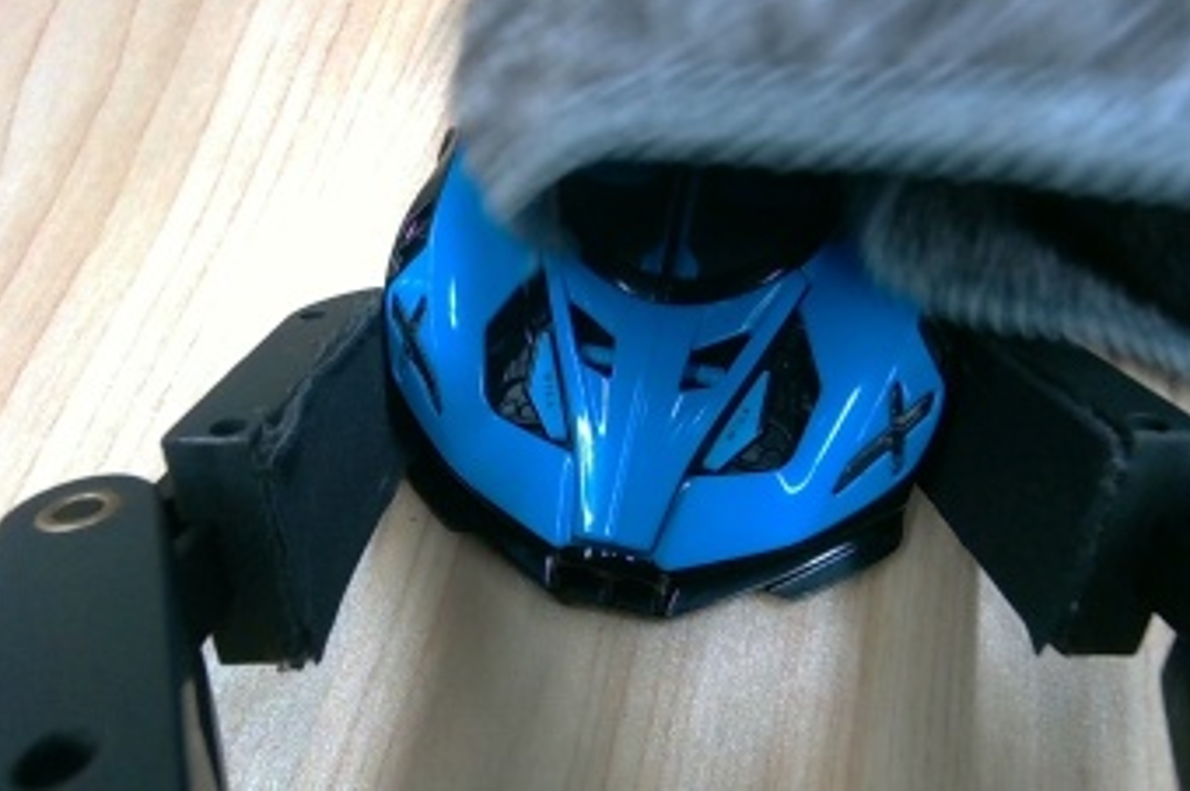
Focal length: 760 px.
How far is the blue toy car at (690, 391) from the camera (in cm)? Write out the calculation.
Physical span ≈ 6.3 cm
Opposite edges: (390, 370), (939, 409)
Span in the image = √((939 − 390)² + (409 − 370)²) = 550 px
Distance from the camera = focal length × physical span ÷ span in the image = 760 × 6.3 ÷ 550 = 8.7 cm
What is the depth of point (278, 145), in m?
0.13
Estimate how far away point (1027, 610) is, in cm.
7.6
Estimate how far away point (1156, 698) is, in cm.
9.0
